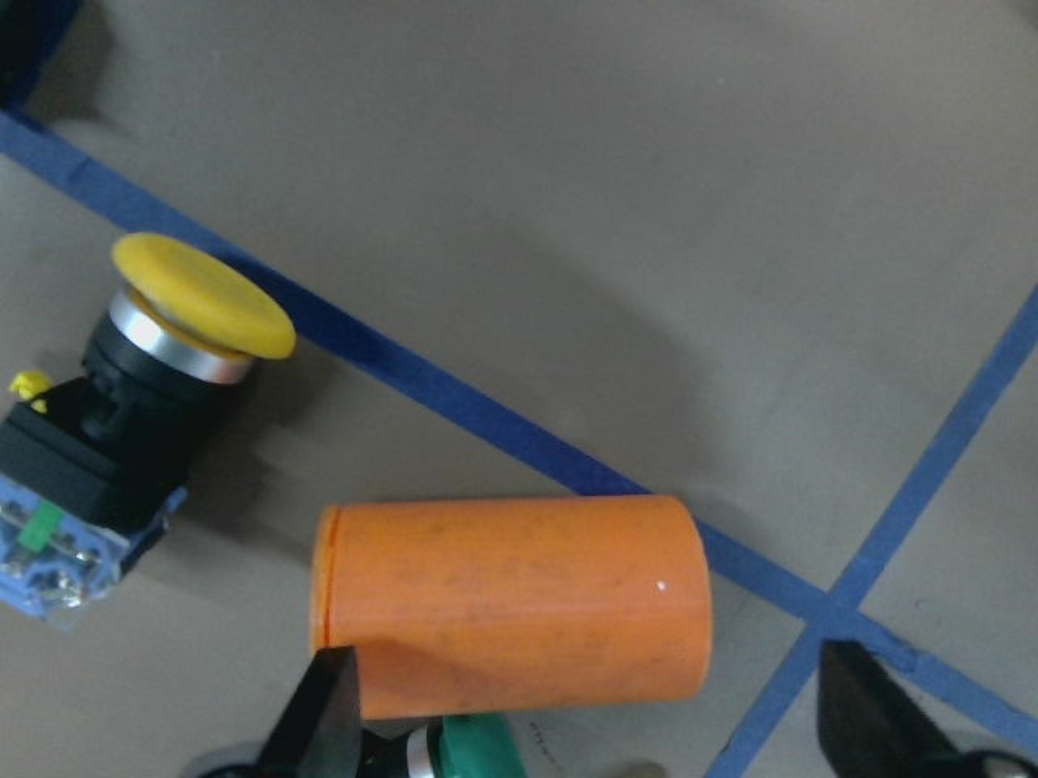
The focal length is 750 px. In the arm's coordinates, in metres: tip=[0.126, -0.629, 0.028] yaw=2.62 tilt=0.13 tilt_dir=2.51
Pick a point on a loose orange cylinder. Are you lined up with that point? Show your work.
Loose orange cylinder: at (510, 598)
Spot straight below the gripper: (581, 661)
Offset right in the picture ~ -0.016 m
Offset up in the picture ~ 0.017 m
Picture right, in the arm's axes = (cos(yaw), sin(yaw)) = (cos(2.62), sin(2.62)) = (-0.867, 0.498)
Picture up, in the arm's axes = (-sin(yaw), cos(yaw)) = (-0.498, -0.867)
Move = offset right * picture right + offset up * picture up = -0.016 * (-0.867, 0.498) + 0.017 * (-0.498, -0.867) = (0.005, -0.023) m
Target = tip + move = (0.126, -0.629) + (0.005, -0.023) = (0.131, -0.652) m
Length of the move = sqrt(0.005**2 + (-0.023)**2) = 0.024 m
Lined up (within 0.02 m)? 0.024 >= 0.02, so no
